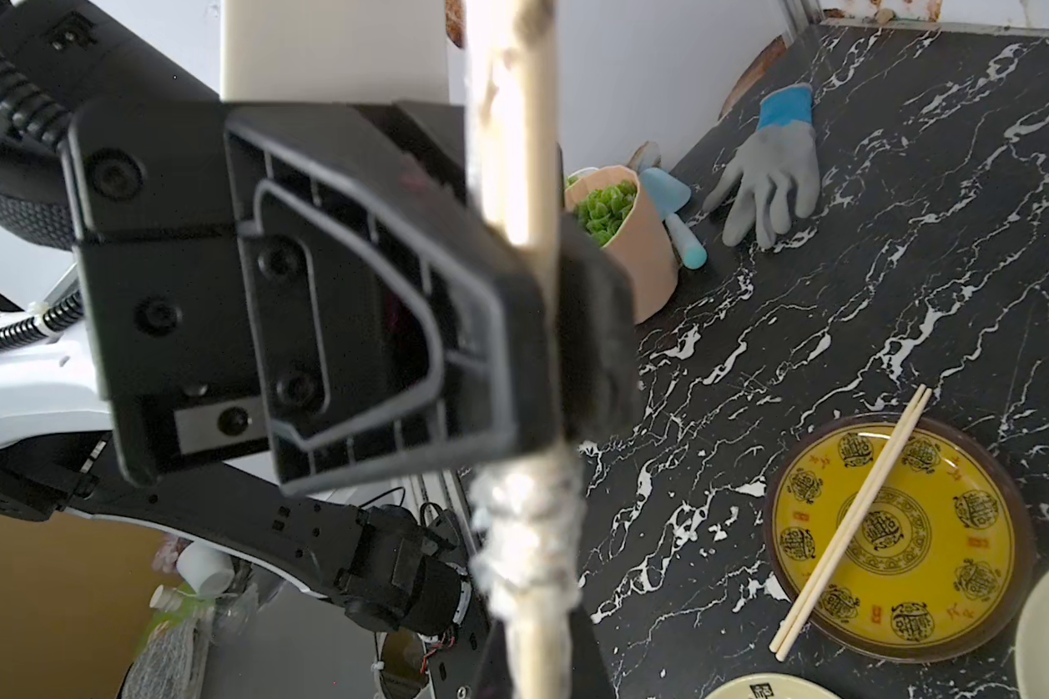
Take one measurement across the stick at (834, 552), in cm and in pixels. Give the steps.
Physical size ≈ 19.3 cm
Edge pixels: (776, 655), (928, 390)
Size in pixels = sqrt((928 - 776)^2 + (655 - 390)^2) = 305 px
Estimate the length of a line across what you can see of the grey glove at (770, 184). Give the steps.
Physical size ≈ 17.0 cm
Edge pixels: (736, 244), (811, 115)
Size in pixels = sqrt((811 - 736)^2 + (244 - 115)^2) = 149 px
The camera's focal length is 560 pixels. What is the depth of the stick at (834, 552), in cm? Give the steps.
Depth = focal length * physical size / size in pixels = 560 * 19.3 / 305 = 35.4 cm
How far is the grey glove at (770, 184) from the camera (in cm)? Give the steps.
Depth = focal length * physical size / size in pixels = 560 * 17.0 / 149 = 63.9 cm
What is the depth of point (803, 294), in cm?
51.8
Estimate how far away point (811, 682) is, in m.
0.354
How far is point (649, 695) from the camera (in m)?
0.409
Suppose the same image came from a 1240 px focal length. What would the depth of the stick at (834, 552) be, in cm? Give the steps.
Depth = focal length * physical size / size in pixels = 1240 * 19.3 / 305 = 78.5 cm
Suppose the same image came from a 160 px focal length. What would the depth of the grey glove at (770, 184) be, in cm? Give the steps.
Depth = focal length * physical size / size in pixels = 160 * 17.0 / 149 = 18.3 cm
